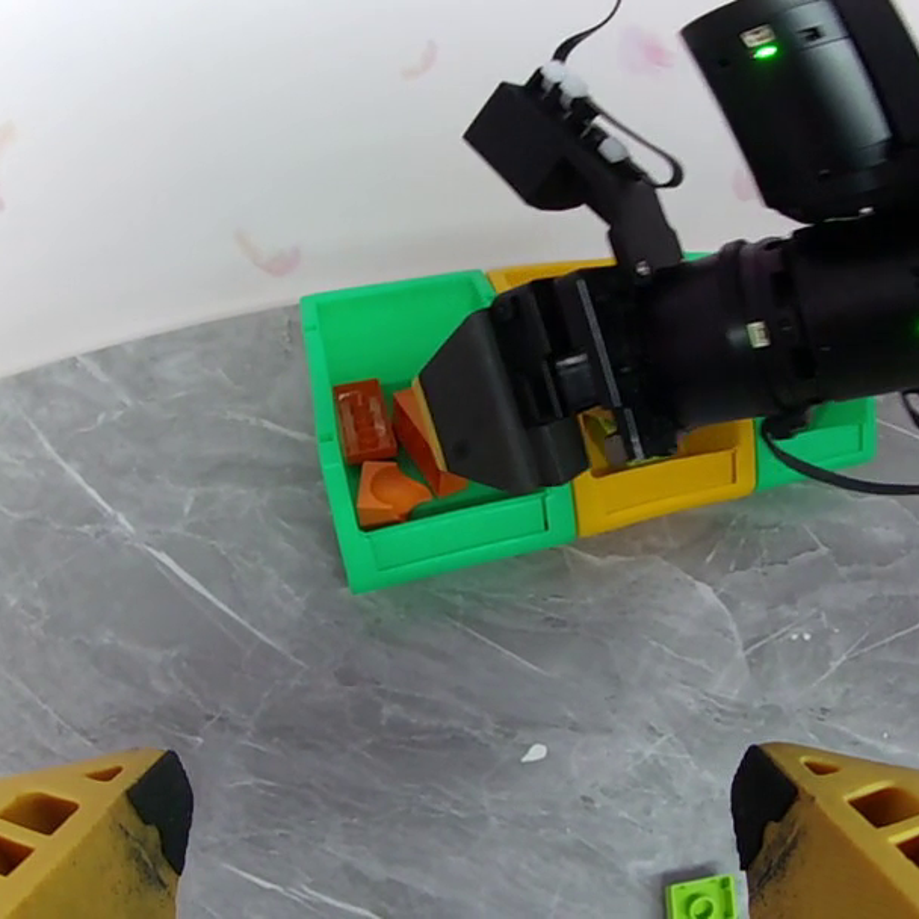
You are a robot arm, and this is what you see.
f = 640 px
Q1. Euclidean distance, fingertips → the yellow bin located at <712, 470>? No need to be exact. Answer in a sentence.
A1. Measured at the fingertips, my distance to the yellow bin located at <712, 470> is 296 mm.

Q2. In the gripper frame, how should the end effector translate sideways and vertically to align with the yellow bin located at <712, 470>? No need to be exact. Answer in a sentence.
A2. In the gripper frame, pointing the fingers straight at the yellow bin located at <712, 470> calls for a shift of 142 mm right and 70 mm down.

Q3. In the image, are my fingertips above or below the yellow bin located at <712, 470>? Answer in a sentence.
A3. In the image, the fingertips are below the yellow bin located at <712, 470>.

